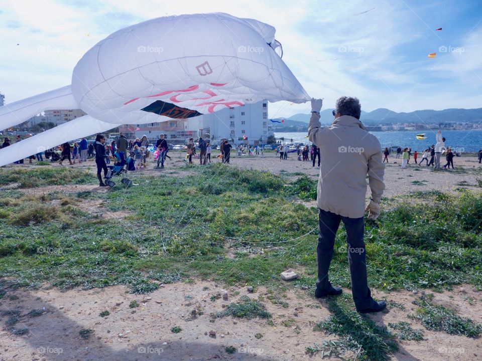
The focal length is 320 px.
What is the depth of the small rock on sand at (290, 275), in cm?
461.9
